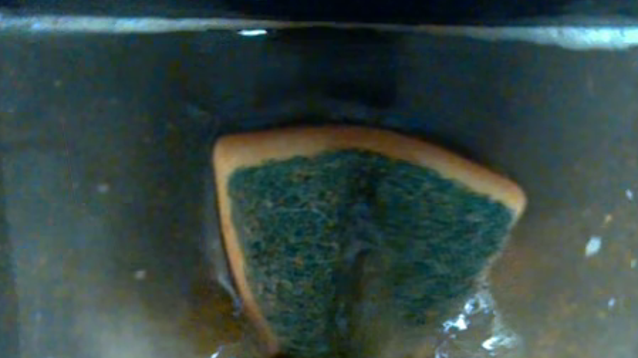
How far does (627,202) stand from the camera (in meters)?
0.097

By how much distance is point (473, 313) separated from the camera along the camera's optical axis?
101mm

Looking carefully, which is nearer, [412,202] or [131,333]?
[412,202]

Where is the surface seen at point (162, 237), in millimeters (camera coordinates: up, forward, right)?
(-13, 99, -33)

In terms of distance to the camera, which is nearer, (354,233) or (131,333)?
(354,233)

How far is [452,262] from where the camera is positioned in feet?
0.263

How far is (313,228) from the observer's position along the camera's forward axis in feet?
0.262

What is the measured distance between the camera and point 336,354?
3.00 inches

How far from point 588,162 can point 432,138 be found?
35mm

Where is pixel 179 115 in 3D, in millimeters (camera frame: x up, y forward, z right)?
(13, 96, -28)

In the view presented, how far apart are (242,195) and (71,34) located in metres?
0.048

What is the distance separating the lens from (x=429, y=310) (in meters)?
0.079

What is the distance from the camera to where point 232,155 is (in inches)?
3.48

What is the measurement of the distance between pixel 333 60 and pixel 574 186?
0.192 ft

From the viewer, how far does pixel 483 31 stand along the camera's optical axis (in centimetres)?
9.2

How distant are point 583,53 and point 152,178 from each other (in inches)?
3.66

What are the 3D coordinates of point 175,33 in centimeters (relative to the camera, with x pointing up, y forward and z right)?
(2.9, 9.3, -2.8)

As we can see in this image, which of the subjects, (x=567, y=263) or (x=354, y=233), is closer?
(x=354, y=233)

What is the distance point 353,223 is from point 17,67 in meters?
0.074

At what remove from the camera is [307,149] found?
0.084 m
